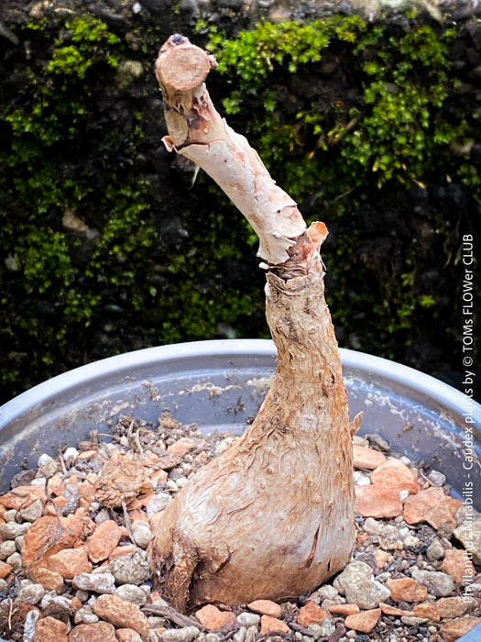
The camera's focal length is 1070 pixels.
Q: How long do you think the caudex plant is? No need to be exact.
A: approximately 12 cm
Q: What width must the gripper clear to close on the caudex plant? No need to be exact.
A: approximately 4 cm
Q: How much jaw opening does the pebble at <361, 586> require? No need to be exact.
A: approximately 1 cm
